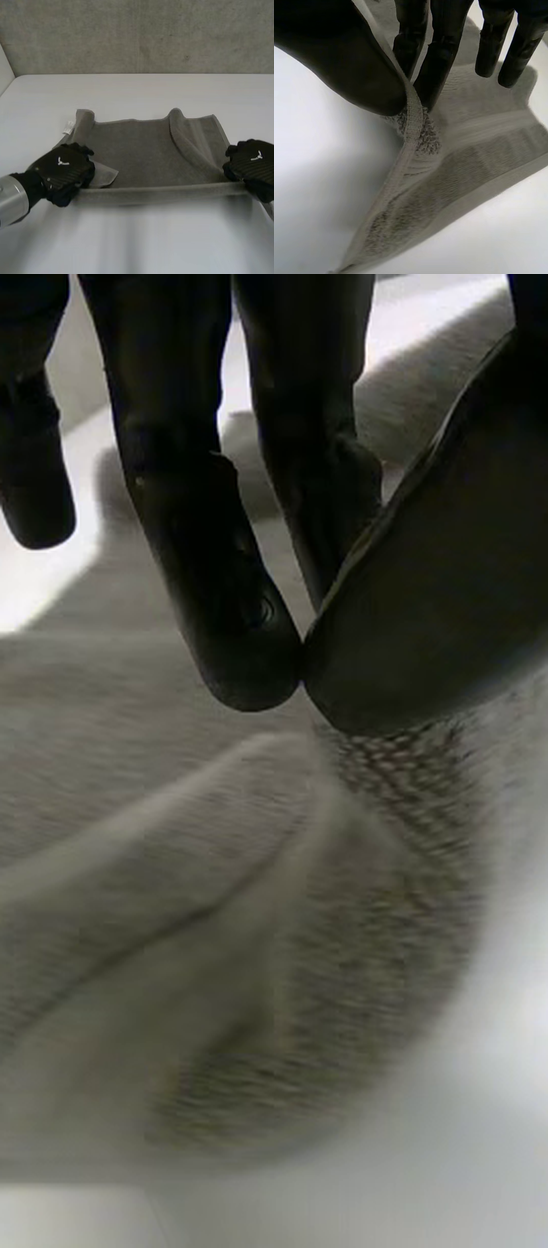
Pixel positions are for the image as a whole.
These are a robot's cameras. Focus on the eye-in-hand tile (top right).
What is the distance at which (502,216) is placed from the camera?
285mm

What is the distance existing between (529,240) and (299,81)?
347mm

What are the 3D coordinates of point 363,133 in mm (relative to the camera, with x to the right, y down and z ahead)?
(-56, -3, 272)

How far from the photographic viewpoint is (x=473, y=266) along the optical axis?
0.815 feet

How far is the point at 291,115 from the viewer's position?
0.256 meters

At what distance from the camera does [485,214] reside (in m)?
0.277

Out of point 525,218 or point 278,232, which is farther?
point 525,218

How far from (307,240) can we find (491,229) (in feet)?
0.672

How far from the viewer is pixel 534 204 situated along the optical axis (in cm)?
30.7

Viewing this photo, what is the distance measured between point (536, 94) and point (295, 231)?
480 mm

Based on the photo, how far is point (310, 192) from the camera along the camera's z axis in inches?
9.17

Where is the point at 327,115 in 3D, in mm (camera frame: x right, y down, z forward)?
(-97, -26, 268)

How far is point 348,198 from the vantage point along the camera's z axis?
24.1 centimetres

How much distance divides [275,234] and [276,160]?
7.2cm

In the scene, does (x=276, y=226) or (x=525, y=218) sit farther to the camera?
(x=525, y=218)

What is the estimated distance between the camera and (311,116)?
10.27 inches
